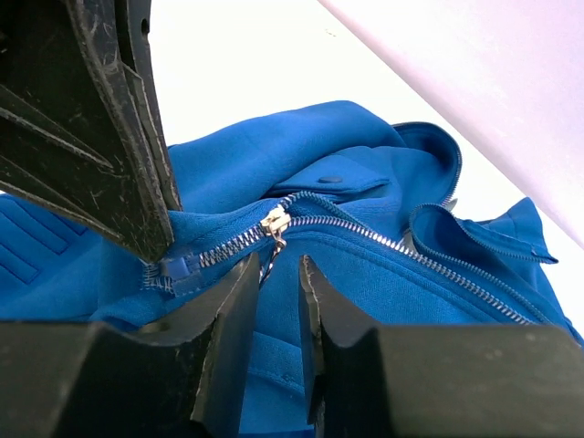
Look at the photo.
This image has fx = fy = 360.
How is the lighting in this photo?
Bright, with a pale background
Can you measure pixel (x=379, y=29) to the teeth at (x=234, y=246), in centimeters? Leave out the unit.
62.6
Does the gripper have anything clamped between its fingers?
No, the fingers look apart
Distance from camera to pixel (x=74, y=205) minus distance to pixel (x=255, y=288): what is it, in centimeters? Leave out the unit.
-2.1
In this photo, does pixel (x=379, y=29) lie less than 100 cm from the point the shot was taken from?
yep
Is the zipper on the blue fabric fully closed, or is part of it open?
Part of it is open, with the rows of teeth separating to the right of the slider.
